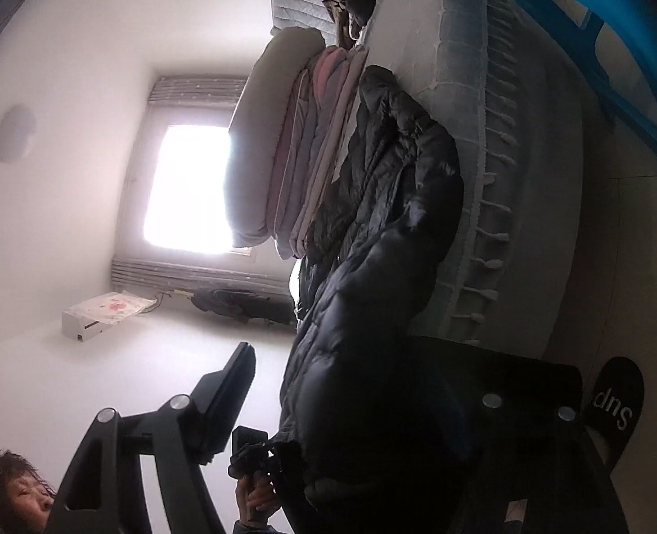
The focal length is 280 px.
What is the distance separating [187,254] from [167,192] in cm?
75.1

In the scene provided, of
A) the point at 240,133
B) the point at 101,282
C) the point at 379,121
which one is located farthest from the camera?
the point at 101,282

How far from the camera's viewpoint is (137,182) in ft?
8.632

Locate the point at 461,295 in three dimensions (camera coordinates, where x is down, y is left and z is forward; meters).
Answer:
(0.027, -0.130, 0.250)

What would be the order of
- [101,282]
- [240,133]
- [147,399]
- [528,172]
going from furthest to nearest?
[101,282] → [147,399] → [240,133] → [528,172]

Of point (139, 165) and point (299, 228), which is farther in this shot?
point (139, 165)

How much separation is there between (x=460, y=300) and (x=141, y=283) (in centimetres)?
329.5

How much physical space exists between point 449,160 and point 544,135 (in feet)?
0.602

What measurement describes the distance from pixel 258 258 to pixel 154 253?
1241mm

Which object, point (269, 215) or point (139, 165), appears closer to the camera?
point (269, 215)

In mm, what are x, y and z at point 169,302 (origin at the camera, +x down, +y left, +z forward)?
(374, 1760, 2716)

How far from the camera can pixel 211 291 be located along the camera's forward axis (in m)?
2.666

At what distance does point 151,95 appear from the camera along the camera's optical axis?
2501 millimetres

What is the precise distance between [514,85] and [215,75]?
3589mm

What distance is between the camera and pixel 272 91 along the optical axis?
85.5 centimetres

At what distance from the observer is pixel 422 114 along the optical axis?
0.275 meters

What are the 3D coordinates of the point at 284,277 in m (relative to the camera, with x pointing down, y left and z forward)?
(0.105, 0.465, 2.908)

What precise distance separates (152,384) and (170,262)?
1.685 m

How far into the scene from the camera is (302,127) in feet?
3.116

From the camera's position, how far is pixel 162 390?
1.376 meters

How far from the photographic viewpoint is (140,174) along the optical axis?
263.0 centimetres

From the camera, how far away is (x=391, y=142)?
0.325 meters

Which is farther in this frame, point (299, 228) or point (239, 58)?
point (239, 58)
